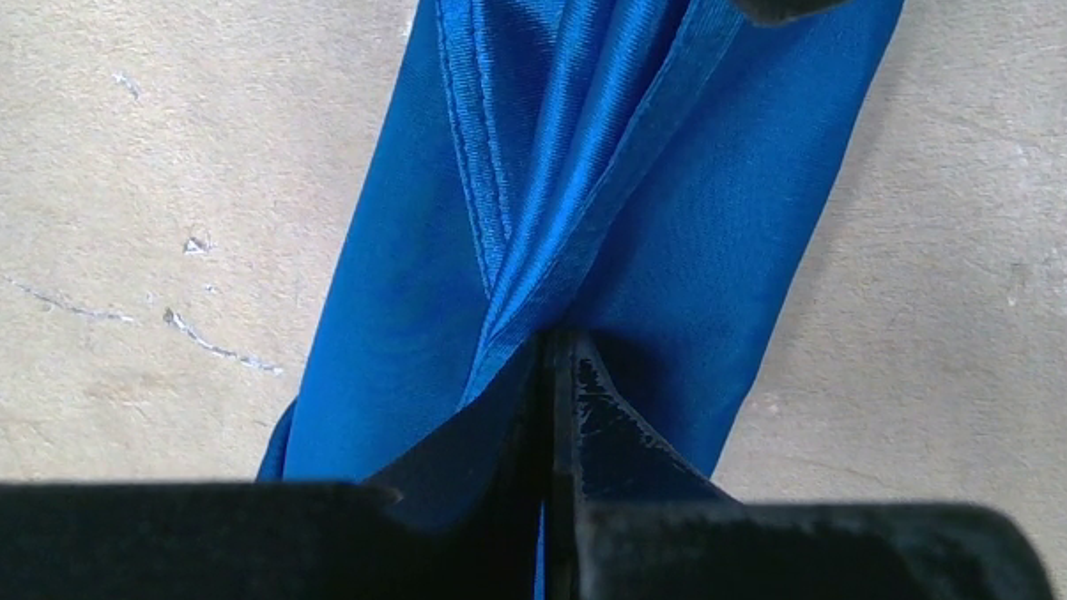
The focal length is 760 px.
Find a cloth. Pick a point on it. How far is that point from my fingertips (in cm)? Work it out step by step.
Where the fingertips would meet: pixel (558, 348), depth ≈ 14.8 cm
Cloth: pixel (616, 133), depth ≈ 12.0 cm
Ahead = object depth − fingertip depth = 12.0 − 14.8 = -2.8 cm
Right of the fingertips ≈ 1.1 cm
Down from the fingertips ≈ -3.8 cm
Total distance = √(ahead² + right² + down²) = √((-2.8)² + 1.1² + (-3.8)²) = 4.8 cm
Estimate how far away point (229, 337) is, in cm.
17.3
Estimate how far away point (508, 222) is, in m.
0.139
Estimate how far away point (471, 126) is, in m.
0.137
